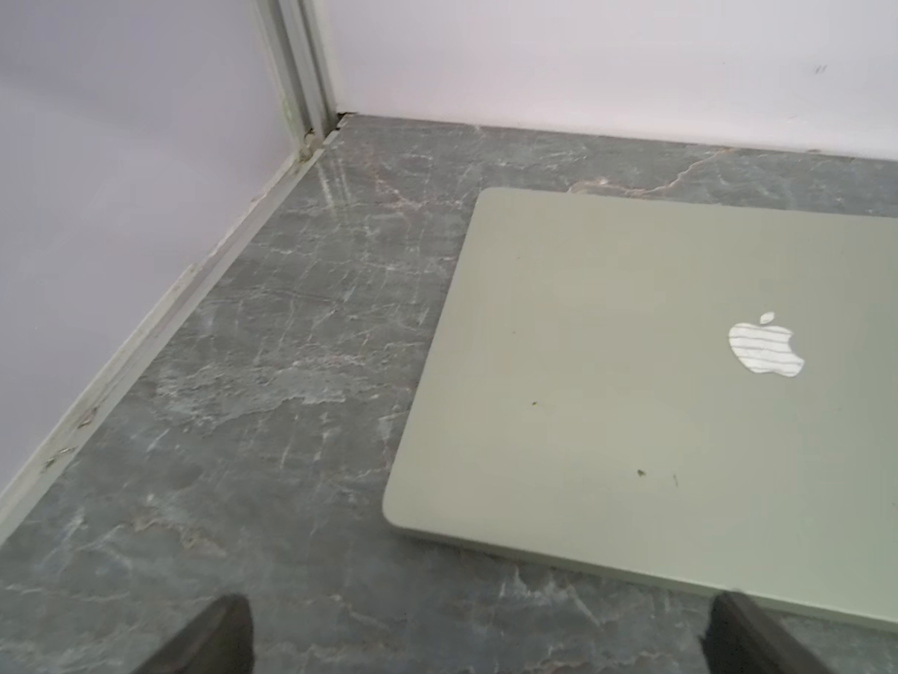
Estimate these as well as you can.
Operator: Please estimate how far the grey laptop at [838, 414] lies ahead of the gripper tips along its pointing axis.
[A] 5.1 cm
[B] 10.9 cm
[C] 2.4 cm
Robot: B
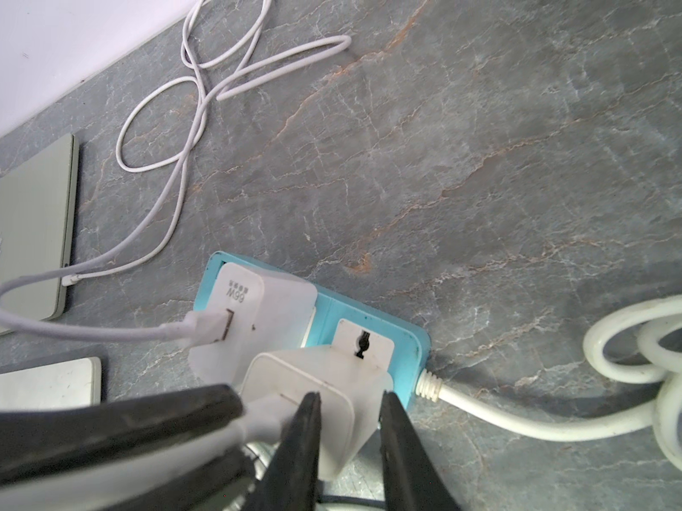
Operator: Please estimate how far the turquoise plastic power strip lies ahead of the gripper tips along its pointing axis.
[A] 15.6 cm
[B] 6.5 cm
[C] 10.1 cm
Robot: B
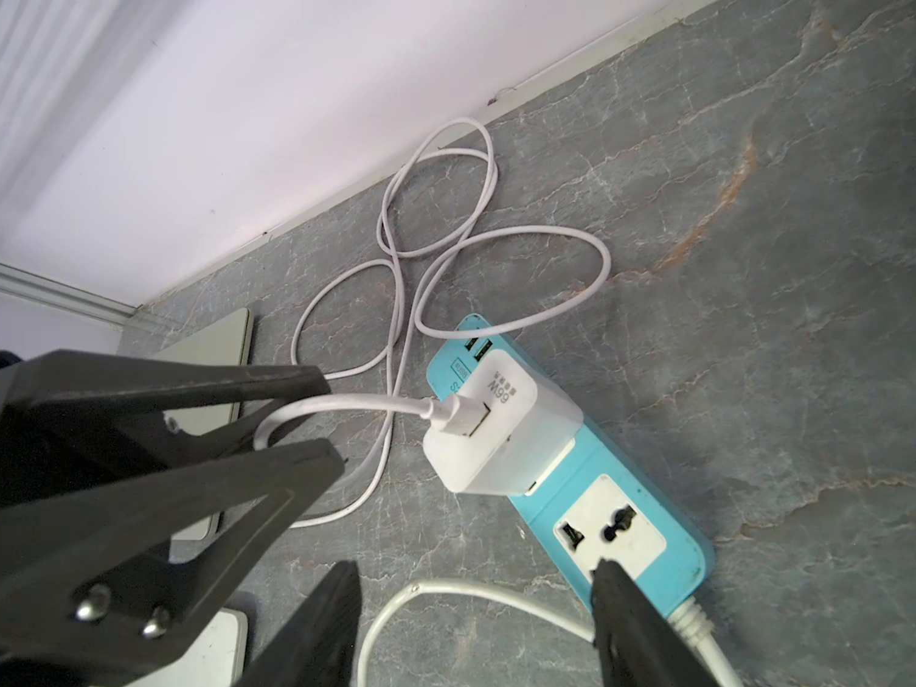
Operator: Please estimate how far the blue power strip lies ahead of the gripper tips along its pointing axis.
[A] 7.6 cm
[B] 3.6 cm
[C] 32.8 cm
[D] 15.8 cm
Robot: B
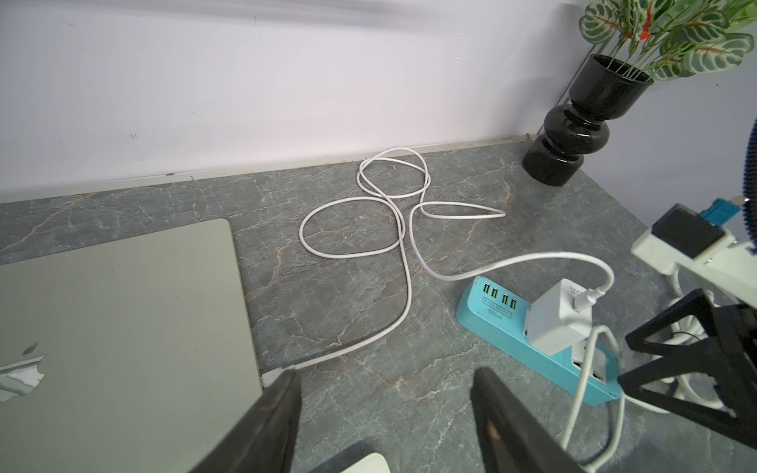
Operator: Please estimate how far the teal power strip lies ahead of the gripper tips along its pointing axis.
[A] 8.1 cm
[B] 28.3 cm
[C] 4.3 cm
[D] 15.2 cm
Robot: D
